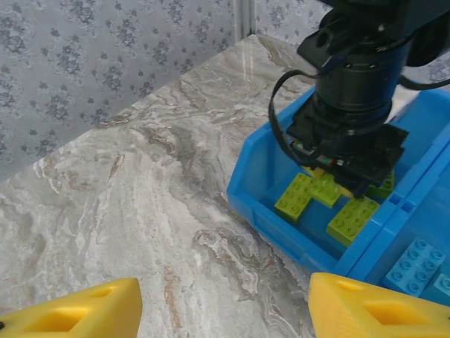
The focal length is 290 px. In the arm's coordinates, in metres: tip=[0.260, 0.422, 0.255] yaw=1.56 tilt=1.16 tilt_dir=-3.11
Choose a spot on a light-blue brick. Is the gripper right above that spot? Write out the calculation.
Light-blue brick: pixel (413, 263)
Spot straight below the gripper: below the image
Gap right in the image ≈ 0.178 m
Gap up in the image ≈ 0.092 m
Image right, in the arm's axes = (cos(yaw), sin(yaw)) = (cos(1.56), sin(1.56)) = (0.011, 1.000)
Image up, in the arm's axes = (-sin(yaw), cos(yaw)) = (-1.000, 0.011)
Move = gap right × image right + gap up × image up = 0.178 × (0.011, 1.000) + 0.092 × (-1.000, 0.011) = (-0.090, 0.179) m
Goal = tip + move = (0.260, 0.422) + (-0.090, 0.179) = (0.170, 0.601) m
Length of the move = √((-0.090)² + 0.179²) = 0.200 m
Lined up (within 0.02 m)? 0.200 ≥ 0.02, so no
